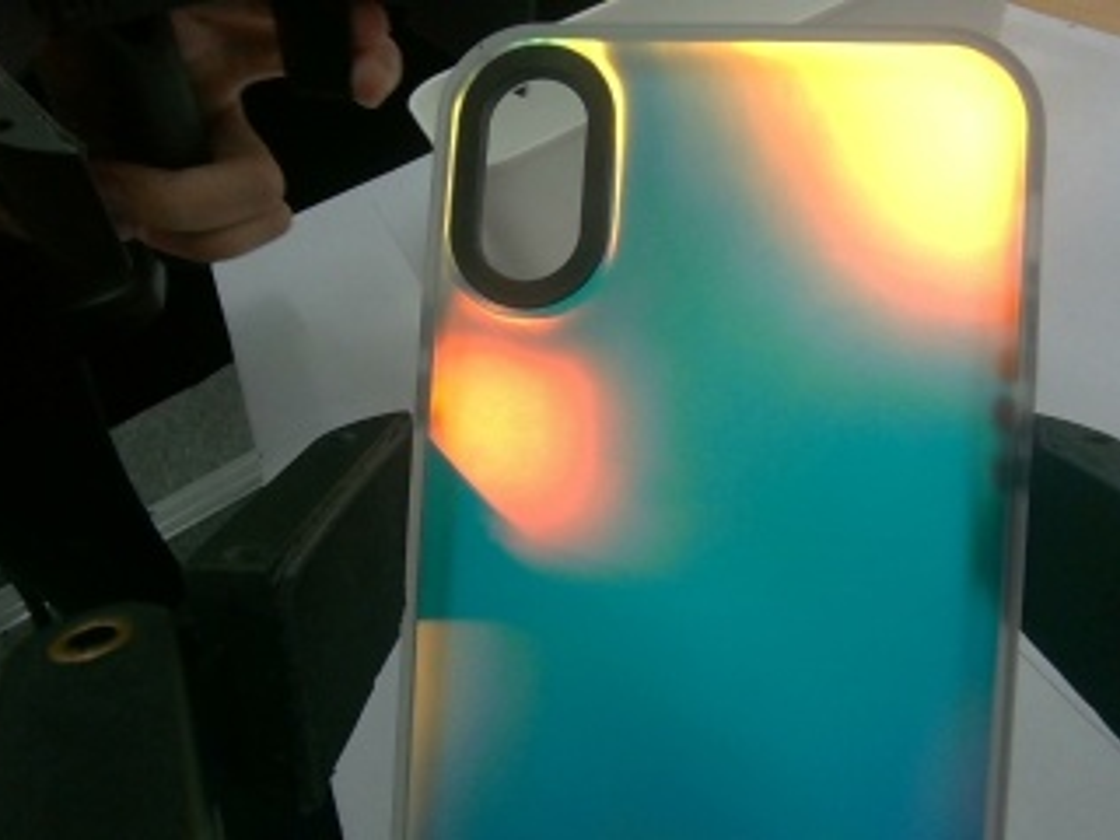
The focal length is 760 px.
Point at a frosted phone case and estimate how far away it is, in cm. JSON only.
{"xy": [729, 407], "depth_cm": 8.0}
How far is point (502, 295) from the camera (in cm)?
8.2
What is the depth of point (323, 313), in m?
0.418
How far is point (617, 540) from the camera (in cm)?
8.1
